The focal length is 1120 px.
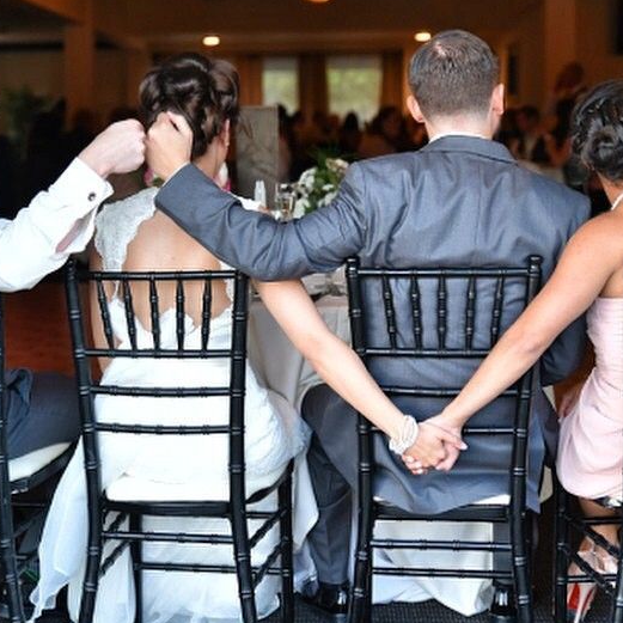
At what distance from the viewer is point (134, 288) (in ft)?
8.60

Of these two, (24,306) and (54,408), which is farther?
(24,306)

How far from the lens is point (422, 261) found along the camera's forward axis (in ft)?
7.60

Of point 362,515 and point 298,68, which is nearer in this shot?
point 362,515

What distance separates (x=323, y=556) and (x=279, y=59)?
15.7 metres

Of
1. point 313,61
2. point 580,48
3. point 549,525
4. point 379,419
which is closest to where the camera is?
point 379,419

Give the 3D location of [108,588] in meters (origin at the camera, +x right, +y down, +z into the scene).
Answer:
(-0.52, 0.70, 2.85)

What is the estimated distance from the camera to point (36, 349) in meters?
7.03

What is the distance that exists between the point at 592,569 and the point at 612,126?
3.37ft

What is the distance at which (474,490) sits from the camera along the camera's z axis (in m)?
2.46

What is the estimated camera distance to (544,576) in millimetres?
3293

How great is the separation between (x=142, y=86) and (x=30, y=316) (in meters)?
6.09

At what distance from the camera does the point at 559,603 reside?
2.79 metres

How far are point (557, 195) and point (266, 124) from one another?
189 cm

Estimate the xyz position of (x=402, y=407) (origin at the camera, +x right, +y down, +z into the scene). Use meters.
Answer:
(0.20, 0.21, 2.44)

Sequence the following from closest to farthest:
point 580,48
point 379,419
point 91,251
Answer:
point 379,419, point 91,251, point 580,48

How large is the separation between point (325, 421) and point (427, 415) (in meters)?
0.44

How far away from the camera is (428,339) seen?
2350mm

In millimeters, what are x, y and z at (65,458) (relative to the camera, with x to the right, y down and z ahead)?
(-621, 371, 2818)

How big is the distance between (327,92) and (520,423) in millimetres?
16019

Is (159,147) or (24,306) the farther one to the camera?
(24,306)

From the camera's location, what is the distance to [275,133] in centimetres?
406

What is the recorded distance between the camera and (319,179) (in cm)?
378
